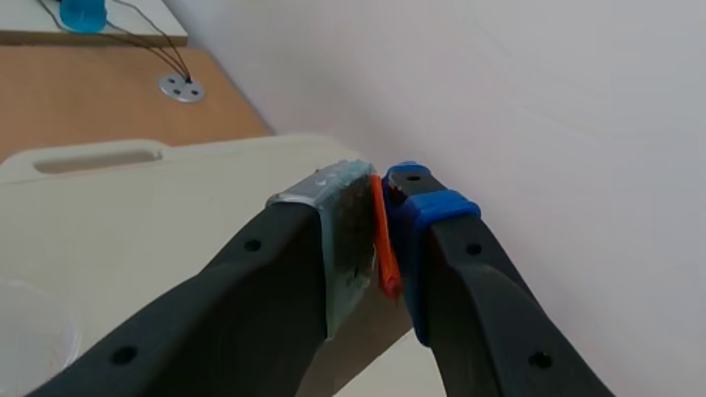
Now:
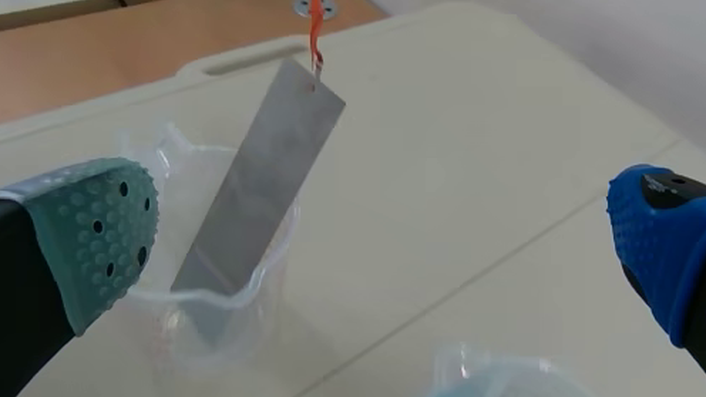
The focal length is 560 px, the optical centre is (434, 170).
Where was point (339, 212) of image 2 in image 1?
hidden
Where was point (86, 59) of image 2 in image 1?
out of view
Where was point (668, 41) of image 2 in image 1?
[490, 201]
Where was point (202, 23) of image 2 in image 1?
[55, 81]
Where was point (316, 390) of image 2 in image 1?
out of view
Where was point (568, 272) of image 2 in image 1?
out of view
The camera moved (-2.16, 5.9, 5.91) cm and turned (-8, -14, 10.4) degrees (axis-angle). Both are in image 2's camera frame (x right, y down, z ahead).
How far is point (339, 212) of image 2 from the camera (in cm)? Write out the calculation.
In image 1: hidden, so can't triangulate
Depth ≈ 38.2 cm
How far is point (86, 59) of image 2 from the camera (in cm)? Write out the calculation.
In image 1: out of view, so can't triangulate
Depth ≈ 76.1 cm
